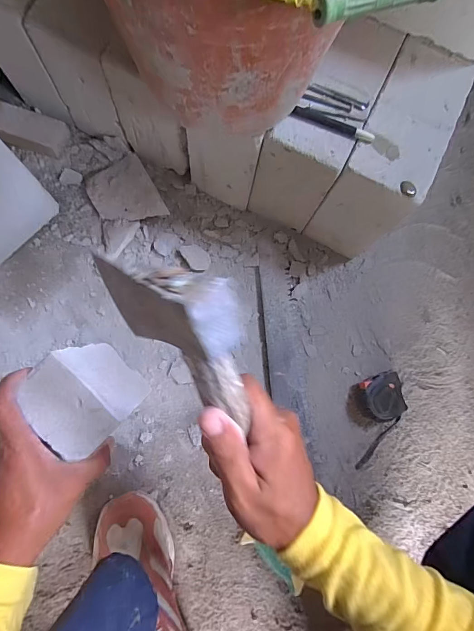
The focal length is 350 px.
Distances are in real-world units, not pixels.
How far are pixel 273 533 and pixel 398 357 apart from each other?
42.6cm

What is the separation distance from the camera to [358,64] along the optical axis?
43.2 centimetres

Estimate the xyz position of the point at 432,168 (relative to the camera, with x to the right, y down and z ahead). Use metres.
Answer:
(0.234, -0.176, 0.422)

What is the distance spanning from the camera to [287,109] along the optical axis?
40.0cm

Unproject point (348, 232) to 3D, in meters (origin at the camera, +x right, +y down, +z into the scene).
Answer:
(0.165, -0.122, 0.521)

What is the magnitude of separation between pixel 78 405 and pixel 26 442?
51 mm

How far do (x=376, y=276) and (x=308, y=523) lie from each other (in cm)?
45.1

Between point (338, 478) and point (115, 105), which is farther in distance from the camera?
point (338, 478)

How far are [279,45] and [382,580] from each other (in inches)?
15.48

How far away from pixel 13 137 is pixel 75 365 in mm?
437

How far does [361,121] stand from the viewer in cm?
42.0

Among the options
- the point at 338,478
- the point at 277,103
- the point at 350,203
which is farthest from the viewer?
the point at 338,478

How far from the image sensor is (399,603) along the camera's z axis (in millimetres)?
241

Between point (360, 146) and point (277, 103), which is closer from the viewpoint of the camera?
point (277, 103)

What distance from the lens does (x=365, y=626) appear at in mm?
243

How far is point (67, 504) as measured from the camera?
319 mm

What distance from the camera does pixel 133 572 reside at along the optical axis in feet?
1.184

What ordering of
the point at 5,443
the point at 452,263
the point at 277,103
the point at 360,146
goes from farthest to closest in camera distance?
the point at 452,263 > the point at 360,146 > the point at 277,103 > the point at 5,443

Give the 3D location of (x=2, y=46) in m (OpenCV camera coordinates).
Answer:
(-0.321, -0.369, 0.483)

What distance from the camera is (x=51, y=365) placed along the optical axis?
0.342 meters

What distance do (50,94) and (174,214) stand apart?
24.9 cm

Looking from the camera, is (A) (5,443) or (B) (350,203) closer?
(A) (5,443)

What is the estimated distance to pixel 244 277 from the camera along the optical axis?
580mm
